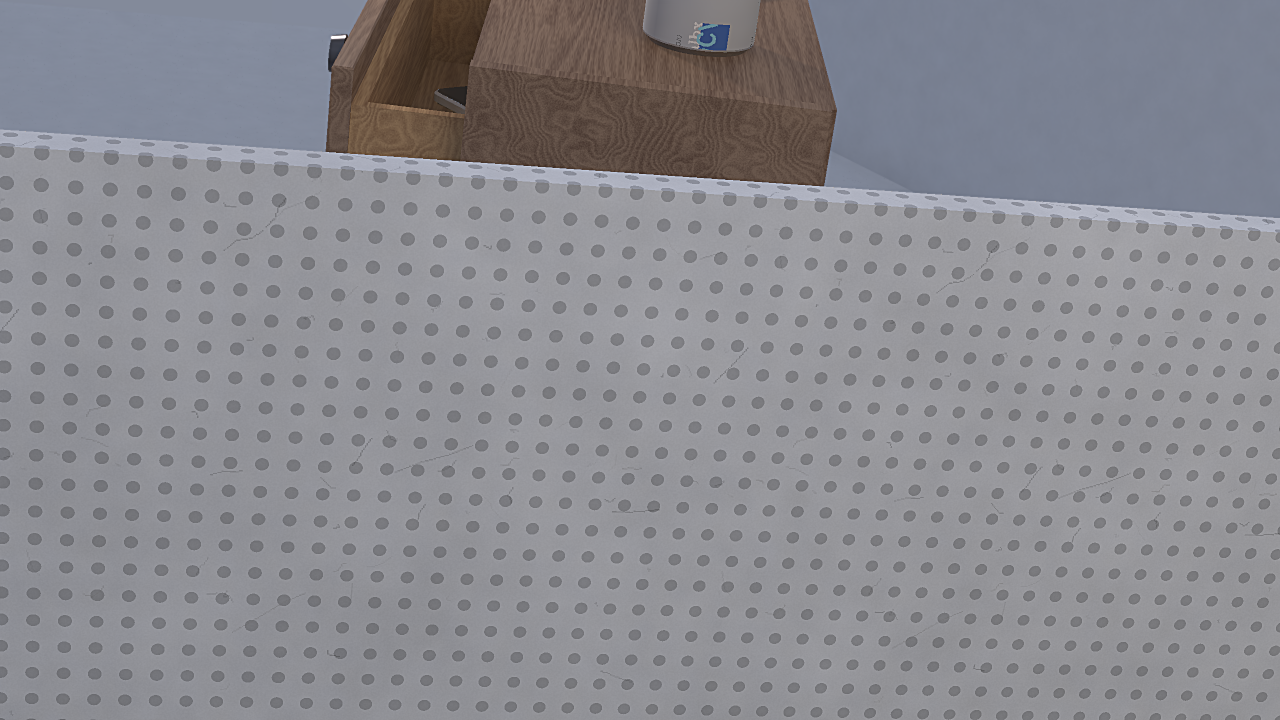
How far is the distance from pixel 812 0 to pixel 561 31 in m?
4.316

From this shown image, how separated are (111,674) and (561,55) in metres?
0.443

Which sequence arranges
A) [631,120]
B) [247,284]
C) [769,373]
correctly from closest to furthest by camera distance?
[247,284] → [769,373] → [631,120]

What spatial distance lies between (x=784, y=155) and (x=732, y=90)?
0.046 m

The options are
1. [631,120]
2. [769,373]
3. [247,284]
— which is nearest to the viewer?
[247,284]

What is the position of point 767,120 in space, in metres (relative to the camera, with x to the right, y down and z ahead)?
(0.069, -0.130, 1.155)

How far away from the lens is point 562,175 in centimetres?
88.3

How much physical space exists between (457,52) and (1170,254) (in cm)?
78.5

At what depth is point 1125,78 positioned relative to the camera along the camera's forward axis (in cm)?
465.7

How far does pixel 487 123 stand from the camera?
45.57 inches

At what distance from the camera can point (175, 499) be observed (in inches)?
35.51

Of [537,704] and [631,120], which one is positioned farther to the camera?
[631,120]

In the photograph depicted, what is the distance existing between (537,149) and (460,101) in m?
0.337

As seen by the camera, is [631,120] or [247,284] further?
[631,120]

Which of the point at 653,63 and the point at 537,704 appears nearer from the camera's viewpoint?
the point at 537,704

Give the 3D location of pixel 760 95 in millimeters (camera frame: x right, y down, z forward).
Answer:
(66, -145, 1166)

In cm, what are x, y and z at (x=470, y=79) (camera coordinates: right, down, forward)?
(-9.1, -15.1, 114.8)

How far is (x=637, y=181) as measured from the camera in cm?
88.8

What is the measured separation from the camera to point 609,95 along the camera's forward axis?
1.151m

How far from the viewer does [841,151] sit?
17.878 feet

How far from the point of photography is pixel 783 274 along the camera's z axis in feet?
2.972

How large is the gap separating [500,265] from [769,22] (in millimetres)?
491

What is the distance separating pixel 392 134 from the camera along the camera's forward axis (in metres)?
1.182
